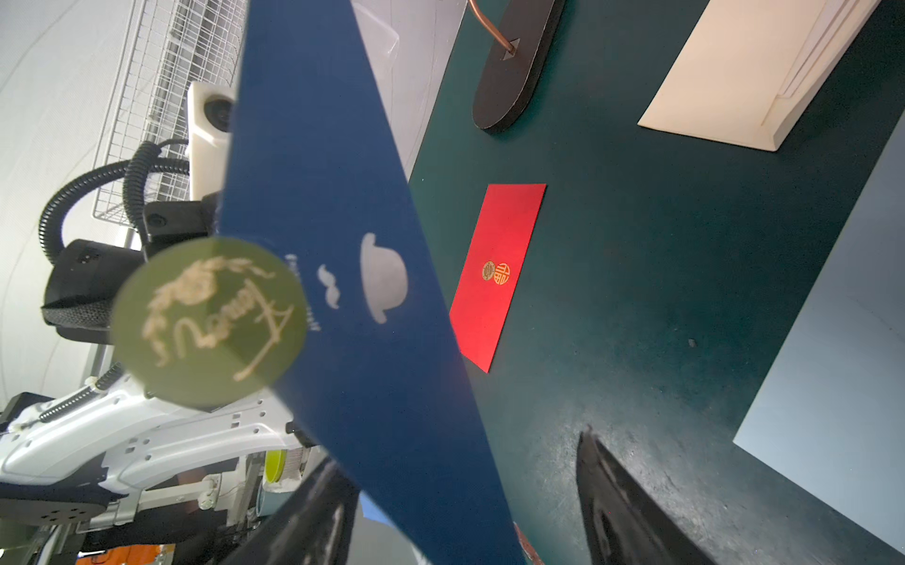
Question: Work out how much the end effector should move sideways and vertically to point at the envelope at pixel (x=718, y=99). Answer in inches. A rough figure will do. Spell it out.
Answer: Right eight inches, up four inches

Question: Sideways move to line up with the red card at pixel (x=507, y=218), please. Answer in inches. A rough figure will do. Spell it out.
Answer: Right two inches

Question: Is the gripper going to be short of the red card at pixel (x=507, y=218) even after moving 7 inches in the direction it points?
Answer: Yes

